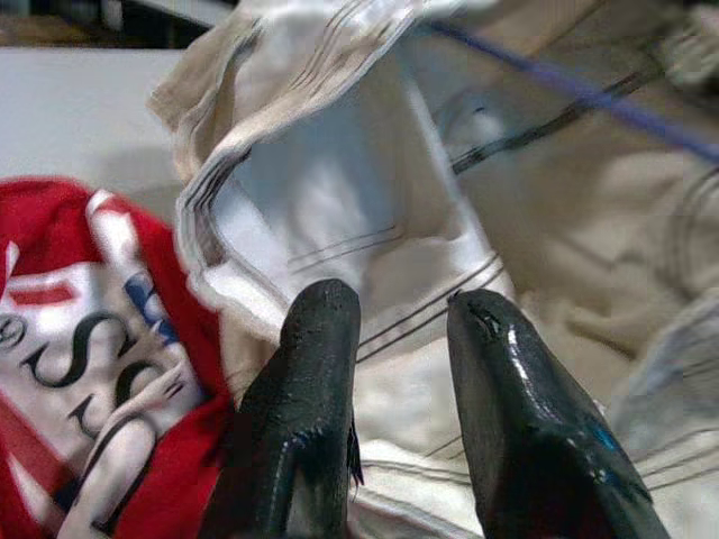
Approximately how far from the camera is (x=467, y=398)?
79 mm

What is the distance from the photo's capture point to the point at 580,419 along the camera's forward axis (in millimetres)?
60

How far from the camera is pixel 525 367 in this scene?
0.219 feet

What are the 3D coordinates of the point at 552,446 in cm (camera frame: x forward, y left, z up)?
(5.8, -2.4, -2.3)

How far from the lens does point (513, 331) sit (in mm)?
73

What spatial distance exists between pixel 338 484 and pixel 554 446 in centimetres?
2.9

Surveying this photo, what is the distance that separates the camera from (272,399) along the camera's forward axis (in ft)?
0.206

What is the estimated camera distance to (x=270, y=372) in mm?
68

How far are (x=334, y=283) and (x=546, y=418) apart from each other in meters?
0.051

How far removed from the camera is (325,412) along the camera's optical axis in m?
0.062

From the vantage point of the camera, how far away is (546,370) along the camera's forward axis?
2.64 inches

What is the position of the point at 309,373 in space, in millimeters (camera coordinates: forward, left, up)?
(67, 8, -15)

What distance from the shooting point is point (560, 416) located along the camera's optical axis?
0.198 feet

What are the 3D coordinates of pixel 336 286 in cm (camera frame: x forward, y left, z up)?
(9.5, 0.5, -0.4)

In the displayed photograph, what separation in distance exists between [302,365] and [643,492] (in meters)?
0.047
